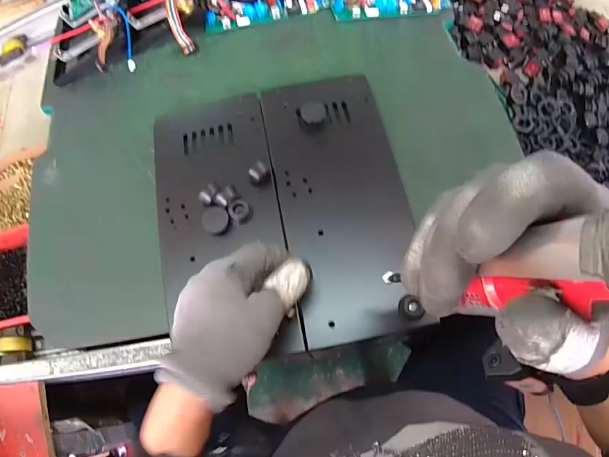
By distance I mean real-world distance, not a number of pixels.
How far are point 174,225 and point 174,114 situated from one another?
137 millimetres

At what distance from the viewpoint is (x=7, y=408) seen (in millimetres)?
380

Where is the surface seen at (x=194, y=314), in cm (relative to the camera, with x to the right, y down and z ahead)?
(-7.5, 5.8, 27.9)

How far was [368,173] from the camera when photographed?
1.400 feet

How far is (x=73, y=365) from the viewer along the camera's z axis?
389mm

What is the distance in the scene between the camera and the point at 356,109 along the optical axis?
44.8cm

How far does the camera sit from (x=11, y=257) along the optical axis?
498 millimetres

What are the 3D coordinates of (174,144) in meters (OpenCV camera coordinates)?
(-0.141, -0.094, 0.446)

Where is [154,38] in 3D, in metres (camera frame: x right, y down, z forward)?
(-0.201, -0.264, 0.517)

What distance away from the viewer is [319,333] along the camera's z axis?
37.5 cm

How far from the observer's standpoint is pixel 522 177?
0.428ft

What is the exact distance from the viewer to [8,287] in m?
0.486

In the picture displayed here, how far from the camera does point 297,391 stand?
1037 mm
